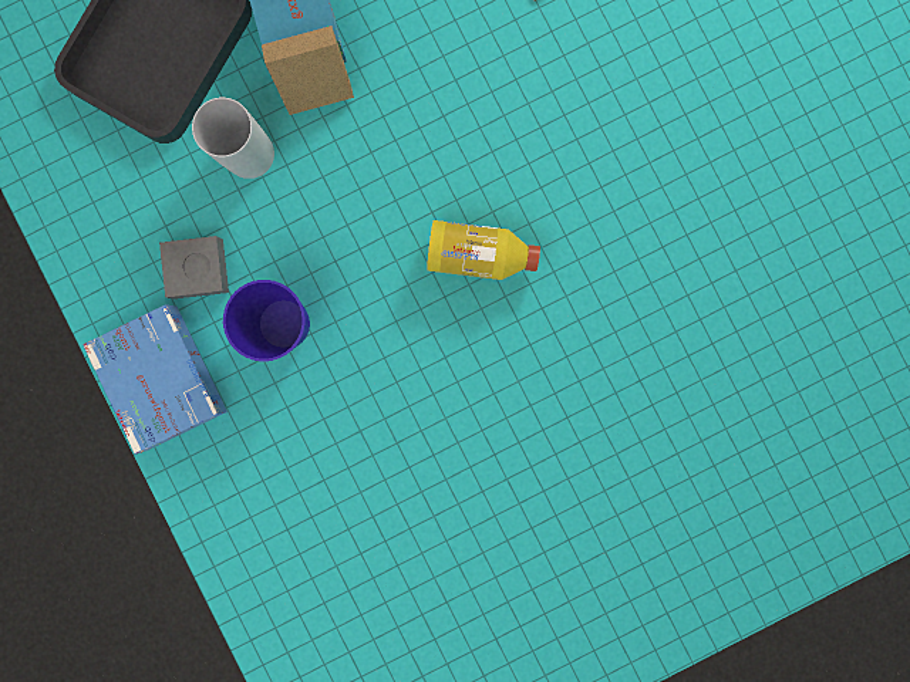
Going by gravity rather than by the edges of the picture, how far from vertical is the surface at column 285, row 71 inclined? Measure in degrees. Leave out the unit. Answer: 21
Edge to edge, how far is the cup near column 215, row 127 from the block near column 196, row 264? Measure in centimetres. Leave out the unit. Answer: 7.7
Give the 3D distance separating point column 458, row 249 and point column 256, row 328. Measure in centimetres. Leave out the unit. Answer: 25.7
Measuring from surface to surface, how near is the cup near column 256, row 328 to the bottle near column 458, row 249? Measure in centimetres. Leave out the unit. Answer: 14.6
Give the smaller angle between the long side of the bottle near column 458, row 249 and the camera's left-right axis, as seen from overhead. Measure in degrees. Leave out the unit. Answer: 7
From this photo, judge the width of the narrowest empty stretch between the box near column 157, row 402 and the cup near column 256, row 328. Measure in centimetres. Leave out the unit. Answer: 7.0
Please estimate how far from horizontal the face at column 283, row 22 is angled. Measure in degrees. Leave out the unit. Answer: 0
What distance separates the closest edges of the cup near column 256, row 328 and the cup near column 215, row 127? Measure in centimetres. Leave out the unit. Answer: 13.4
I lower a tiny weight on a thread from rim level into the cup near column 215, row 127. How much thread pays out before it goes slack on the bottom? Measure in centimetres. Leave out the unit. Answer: 9.8
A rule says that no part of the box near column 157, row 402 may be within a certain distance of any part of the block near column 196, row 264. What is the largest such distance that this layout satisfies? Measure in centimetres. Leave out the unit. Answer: 0.9
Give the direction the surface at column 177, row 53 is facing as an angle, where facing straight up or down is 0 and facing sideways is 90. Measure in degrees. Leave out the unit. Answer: 0
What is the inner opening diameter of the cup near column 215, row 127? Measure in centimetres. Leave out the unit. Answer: 6.1
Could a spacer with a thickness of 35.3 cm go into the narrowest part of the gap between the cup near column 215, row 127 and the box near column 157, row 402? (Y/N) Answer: N
